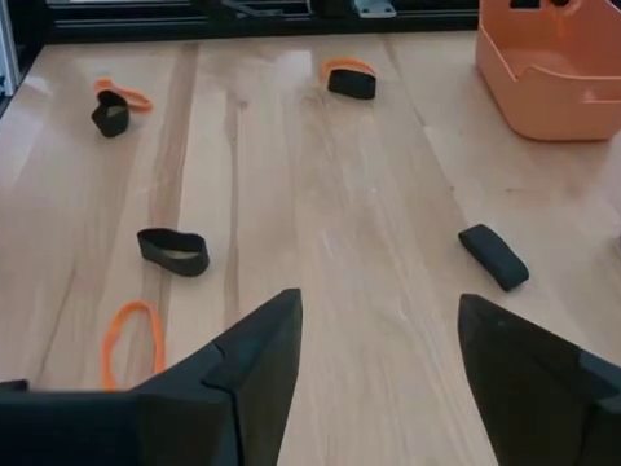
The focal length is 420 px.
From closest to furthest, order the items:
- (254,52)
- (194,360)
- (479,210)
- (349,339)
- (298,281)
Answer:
(194,360), (349,339), (298,281), (479,210), (254,52)

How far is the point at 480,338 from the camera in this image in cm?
8.8

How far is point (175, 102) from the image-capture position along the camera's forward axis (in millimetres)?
456

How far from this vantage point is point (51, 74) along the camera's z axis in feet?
1.624

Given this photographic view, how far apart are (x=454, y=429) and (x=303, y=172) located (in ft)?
0.789

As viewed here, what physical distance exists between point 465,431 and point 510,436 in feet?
0.613

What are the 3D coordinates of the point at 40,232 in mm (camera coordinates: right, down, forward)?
(-209, 0, 344)

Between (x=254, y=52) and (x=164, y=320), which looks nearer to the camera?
(x=164, y=320)

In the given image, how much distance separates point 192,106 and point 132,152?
0.085 m

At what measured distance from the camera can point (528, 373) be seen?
0.070 meters

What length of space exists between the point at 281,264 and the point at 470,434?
6.66 inches

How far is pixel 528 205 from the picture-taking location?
35.4 cm

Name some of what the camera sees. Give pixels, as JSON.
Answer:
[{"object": "black band", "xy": [496, 256]}]

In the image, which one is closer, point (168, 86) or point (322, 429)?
point (322, 429)

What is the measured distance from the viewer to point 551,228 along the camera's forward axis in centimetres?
33.6

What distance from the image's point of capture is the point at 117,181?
379mm

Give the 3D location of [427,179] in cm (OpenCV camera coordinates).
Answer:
(10.7, -4.9, 37.7)

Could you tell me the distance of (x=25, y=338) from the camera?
0.938 feet
